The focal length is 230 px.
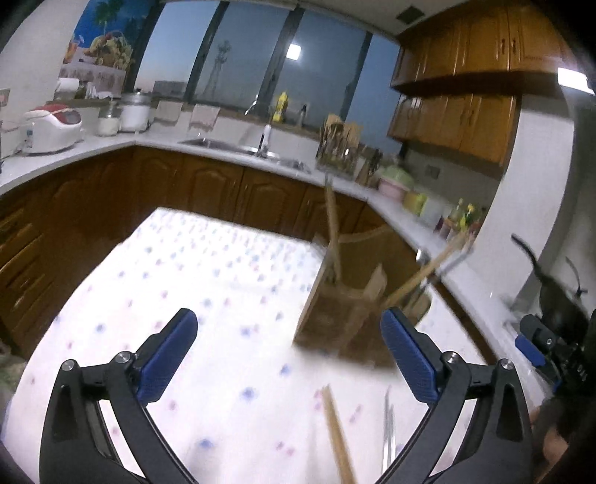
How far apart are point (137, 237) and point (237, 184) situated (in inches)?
34.63

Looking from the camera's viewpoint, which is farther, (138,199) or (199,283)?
(138,199)

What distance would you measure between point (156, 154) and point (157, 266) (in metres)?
1.062

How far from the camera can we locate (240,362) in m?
0.250

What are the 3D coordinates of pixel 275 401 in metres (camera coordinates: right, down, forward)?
(-0.013, 0.177, 0.215)

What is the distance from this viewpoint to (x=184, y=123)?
58.06 inches

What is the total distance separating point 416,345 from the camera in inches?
2.94

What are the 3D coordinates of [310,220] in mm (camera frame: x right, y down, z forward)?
(139, -139, 1319)

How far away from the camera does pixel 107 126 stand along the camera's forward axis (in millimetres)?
935

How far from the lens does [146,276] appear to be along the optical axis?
31.1 cm

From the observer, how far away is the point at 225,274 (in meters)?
0.387

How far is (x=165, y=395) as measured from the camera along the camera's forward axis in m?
0.177

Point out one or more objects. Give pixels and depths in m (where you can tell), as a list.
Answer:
- wooden utensil holder [335,319]: 0.269 m
- rice cooker [51,128]
- counter utensil rack [339,148]: 1.448 m
- dotted white tablecloth [178,298]: 0.304 m
- white L-shaped counter [231,156]: 1.126 m
- metal utensil [387,436]

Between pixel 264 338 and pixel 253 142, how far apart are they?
1584 mm

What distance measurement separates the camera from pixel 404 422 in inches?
8.17

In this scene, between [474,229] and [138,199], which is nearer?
[474,229]

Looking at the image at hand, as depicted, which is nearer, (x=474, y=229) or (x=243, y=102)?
(x=474, y=229)

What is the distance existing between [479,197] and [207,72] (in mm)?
2168
